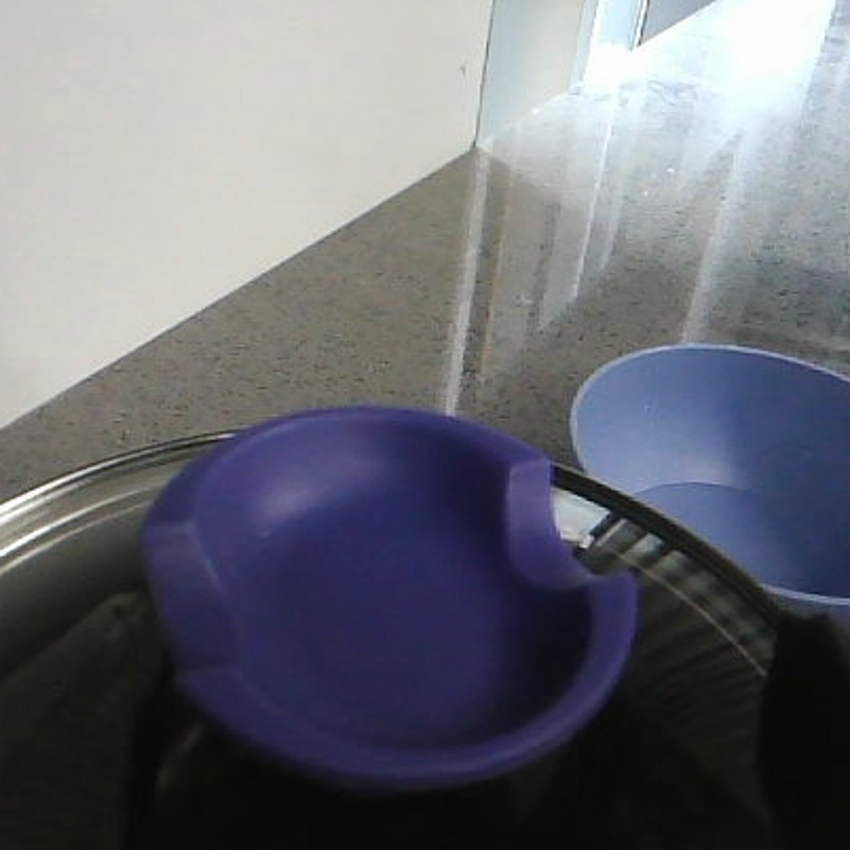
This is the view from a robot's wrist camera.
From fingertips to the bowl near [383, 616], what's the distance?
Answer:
Around 2cm.
